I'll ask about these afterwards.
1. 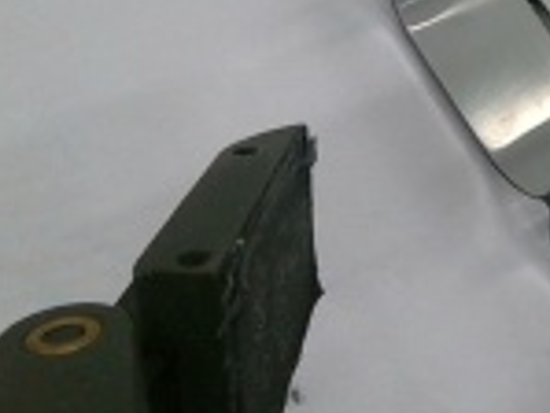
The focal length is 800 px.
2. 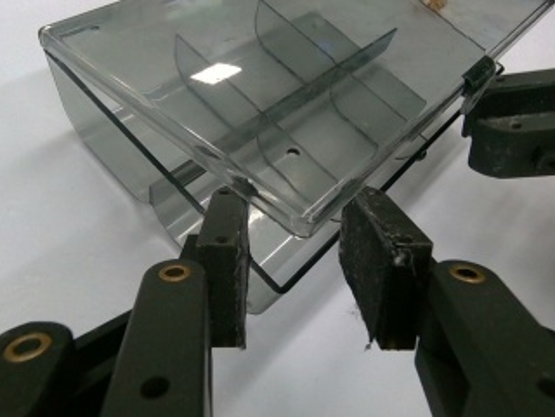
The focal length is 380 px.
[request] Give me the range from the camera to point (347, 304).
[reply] 6.5 inches
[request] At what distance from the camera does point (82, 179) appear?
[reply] 6.2 inches
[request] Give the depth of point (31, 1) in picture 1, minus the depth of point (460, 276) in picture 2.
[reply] 4.0 inches
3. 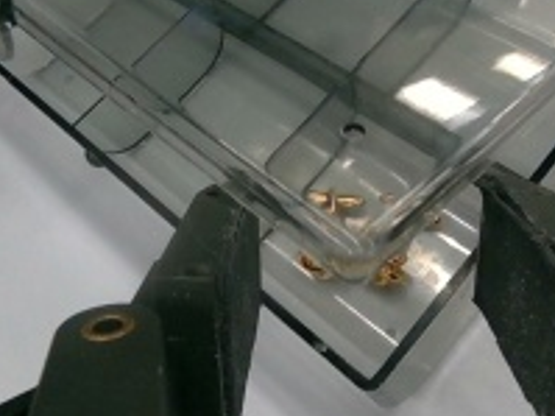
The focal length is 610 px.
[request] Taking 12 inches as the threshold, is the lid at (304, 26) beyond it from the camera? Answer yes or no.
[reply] No
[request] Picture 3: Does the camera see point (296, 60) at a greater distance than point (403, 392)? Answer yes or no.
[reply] Yes
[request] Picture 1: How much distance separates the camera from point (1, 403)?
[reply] 2.6 inches
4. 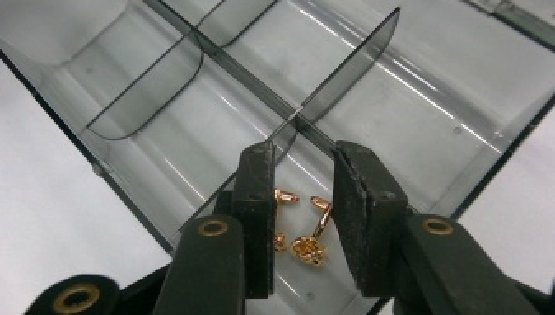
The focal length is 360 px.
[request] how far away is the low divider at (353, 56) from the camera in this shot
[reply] 5.3 inches
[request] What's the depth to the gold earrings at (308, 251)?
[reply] 5.3 inches
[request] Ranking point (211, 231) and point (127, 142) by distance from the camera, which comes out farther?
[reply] Point (127, 142)
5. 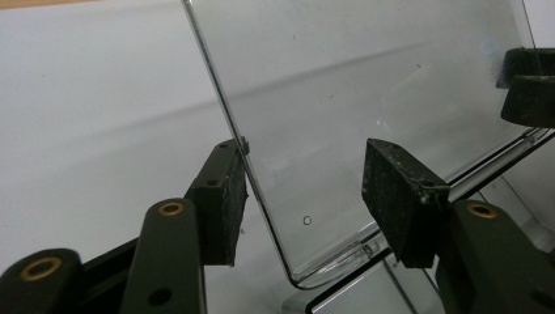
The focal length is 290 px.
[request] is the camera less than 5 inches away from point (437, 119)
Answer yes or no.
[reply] No
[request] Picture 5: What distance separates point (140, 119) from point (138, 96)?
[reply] 0.6 inches
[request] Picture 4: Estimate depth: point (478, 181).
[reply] 3.9 inches
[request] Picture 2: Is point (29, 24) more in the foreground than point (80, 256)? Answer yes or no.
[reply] No
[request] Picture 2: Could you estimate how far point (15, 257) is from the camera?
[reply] 5.3 inches
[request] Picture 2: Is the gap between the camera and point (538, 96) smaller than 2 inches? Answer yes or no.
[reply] No
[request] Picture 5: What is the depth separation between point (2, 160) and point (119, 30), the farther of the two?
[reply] 1.7 inches
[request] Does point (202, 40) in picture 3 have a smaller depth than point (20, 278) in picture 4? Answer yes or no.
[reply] No
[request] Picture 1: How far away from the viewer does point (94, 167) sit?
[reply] 6.0 inches
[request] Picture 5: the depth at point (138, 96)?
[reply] 6.1 inches
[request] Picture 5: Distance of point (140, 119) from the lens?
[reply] 5.9 inches
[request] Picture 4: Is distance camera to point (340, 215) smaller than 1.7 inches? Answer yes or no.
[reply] No
